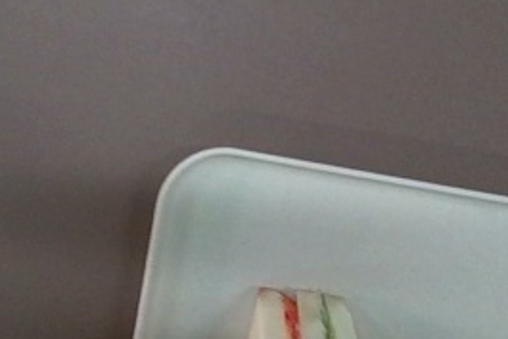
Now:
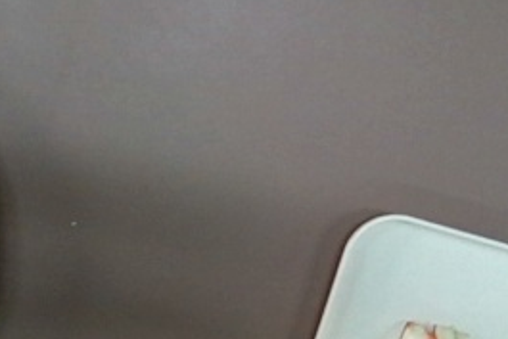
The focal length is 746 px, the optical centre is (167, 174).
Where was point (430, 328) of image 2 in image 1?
[288, 293]
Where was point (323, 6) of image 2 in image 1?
out of view
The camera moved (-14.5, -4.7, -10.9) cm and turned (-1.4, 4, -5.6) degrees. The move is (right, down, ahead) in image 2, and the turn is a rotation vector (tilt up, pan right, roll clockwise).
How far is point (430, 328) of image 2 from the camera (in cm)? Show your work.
Same point in image 1: (288, 293)
Lens distortion: small
Without the rotation = (288, 293) rotated by (1.4, -4, 5.6) degrees = (224, 282)
Shift in x = 224 − 430 = -206 px
Pixels from centre = 224 − 167 = 57 px
Depth = (focal length × move right − pixels from centre × move ahead) / shift = (746 × (-14.5) − 57 × (-10.9)) / (-206) = (-10817 − (-621.3)) / (-206) = -10195.7 / (-206) = 49.5 cm
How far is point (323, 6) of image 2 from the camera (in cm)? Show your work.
Same point in image 1: out of view, so can't triangulate
Estimated depth ≈ 46.8 cm
